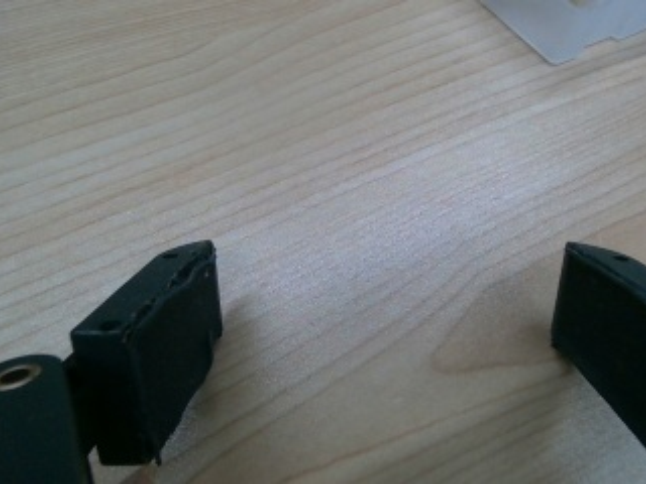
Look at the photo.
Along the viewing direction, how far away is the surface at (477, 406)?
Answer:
9.3 cm
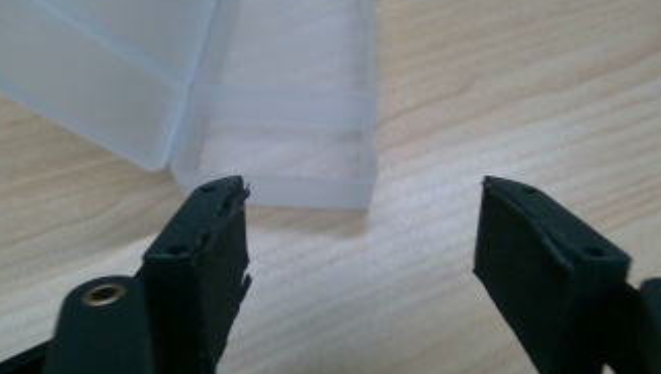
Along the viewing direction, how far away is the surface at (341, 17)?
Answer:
23.1 cm
